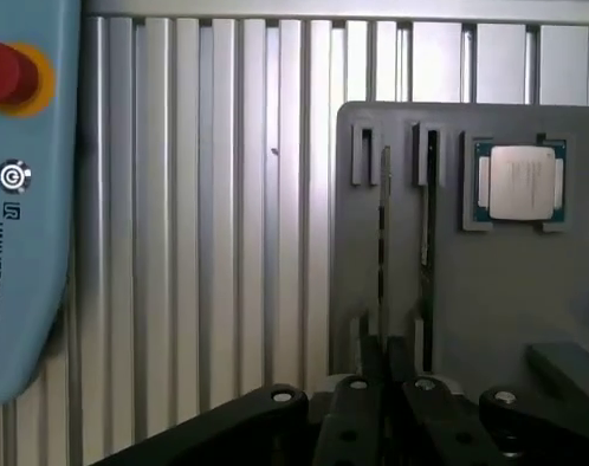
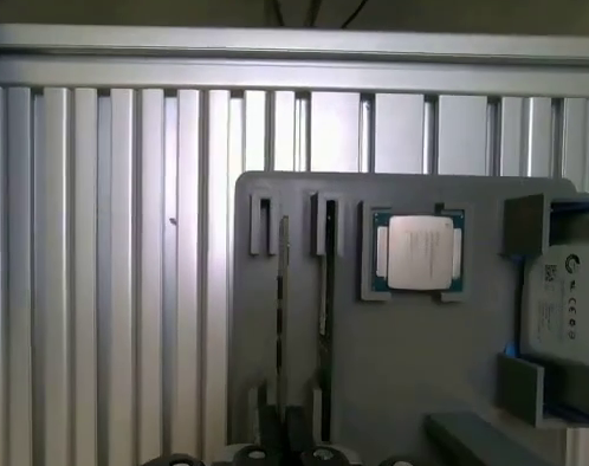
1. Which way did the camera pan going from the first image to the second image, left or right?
Right
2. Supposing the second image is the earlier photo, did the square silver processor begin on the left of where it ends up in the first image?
Yes
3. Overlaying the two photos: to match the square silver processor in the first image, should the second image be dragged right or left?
Right
